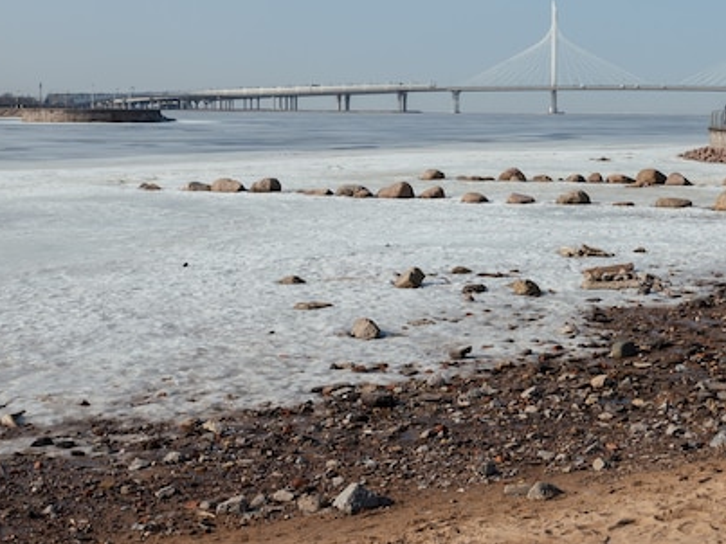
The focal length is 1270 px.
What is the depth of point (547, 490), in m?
6.184
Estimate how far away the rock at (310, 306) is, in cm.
1092.2
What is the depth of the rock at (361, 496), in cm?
614.1
